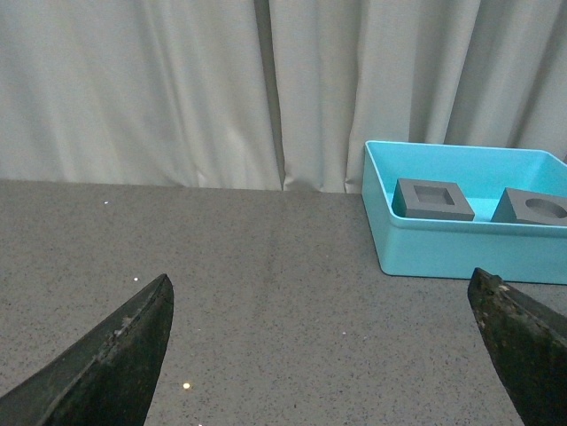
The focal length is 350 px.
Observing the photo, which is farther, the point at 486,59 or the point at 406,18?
the point at 486,59

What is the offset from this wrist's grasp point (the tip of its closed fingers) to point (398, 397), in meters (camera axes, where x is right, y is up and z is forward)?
(0.105, -0.159, 0.248)

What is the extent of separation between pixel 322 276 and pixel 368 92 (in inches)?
11.77

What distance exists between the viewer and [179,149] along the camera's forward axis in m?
0.647

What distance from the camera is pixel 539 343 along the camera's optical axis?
75 millimetres

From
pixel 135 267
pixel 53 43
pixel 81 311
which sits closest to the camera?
pixel 81 311

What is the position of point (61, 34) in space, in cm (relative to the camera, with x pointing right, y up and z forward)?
(-33.9, 28.2, 53.6)

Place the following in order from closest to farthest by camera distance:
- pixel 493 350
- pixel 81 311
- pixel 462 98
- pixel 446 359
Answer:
pixel 493 350
pixel 446 359
pixel 81 311
pixel 462 98

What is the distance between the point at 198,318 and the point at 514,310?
389mm

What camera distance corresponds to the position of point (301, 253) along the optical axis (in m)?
0.532

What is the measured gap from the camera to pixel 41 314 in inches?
16.59

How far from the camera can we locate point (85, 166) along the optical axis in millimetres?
664

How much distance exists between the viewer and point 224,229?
1.892ft

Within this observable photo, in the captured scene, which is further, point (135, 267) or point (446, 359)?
point (135, 267)

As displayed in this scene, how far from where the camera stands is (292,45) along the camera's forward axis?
0.510 meters

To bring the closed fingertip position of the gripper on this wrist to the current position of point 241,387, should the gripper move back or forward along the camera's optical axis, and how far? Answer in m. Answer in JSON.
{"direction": "forward", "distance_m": 0.252}

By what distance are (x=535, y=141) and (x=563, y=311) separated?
0.340 metres

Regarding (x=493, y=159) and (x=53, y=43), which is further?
(x=493, y=159)

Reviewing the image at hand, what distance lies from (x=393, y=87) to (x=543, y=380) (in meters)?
0.556

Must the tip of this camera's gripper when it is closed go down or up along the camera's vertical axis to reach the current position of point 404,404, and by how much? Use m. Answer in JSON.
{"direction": "down", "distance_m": 0.163}

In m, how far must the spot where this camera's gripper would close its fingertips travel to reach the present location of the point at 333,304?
0.362

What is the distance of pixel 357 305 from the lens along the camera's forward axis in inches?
17.63

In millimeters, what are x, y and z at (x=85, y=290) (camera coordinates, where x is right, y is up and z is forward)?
(-256, -94, 456)

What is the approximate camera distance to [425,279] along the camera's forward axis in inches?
19.35

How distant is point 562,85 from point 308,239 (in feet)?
1.610

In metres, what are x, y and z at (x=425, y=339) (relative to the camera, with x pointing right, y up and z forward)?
(0.166, -0.140, 0.408)

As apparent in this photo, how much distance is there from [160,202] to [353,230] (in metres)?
0.345
